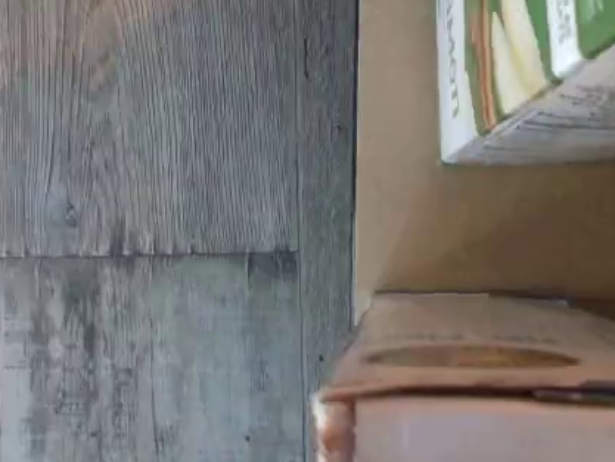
The range from the camera to the surface at column 162, row 9 is 39.5 cm.
Between the surface at column 289, row 55 and the surface at column 593, row 229, the one more in the foreground is the surface at column 593, row 229.
Taking depth into account, the surface at column 289, row 55 and the surface at column 162, row 9 are 5.9 cm apart.
